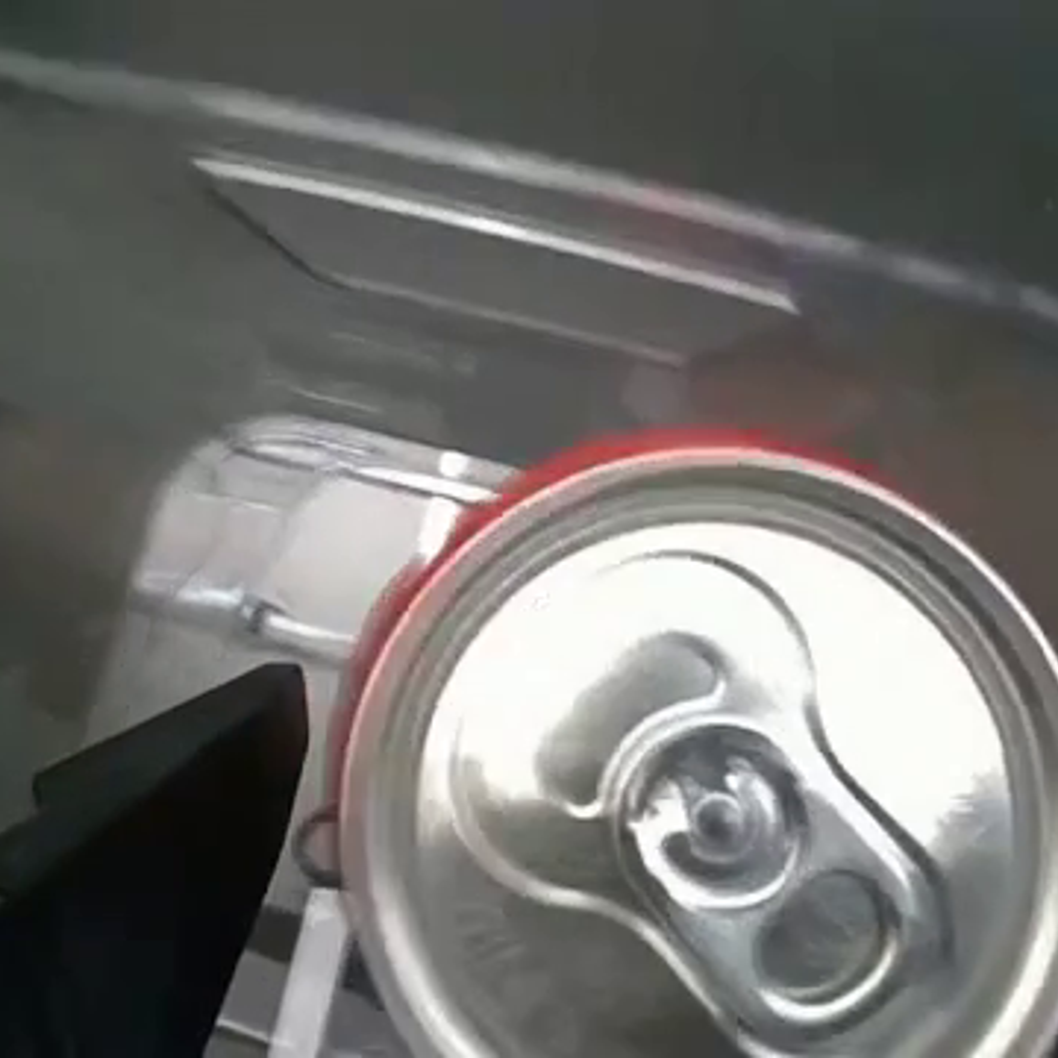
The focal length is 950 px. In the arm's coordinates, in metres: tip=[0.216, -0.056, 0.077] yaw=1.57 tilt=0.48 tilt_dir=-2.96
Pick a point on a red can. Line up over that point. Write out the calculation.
Red can: at (712, 780)
Where the gripper would land: (644, 695)
Offset right in the image ≈ 0.005 m
Offset up in the image ≈ -0.005 m
Image right, in the arm's axes = (cos(yaw), sin(yaw)) = (cos(1.57), sin(1.57)) = (0.001, 1.000)
Image up, in the arm's axes = (-sin(yaw), cos(yaw)) = (-1.000, 0.001)
Move = offset right × image right + offset up × image up = 0.005 × (0.001, 1.000) + (-0.005) × (-1.000, 0.001) = (0.005, 0.005) m
Goal = tip + move = (0.216, -0.056) + (0.005, 0.005) = (0.221, -0.051) m
Distance to move = √(0.005² + 0.005²) = 0.007 m
Lined up before moving (within 0.02 m)? 0.007 < 0.02, so yes
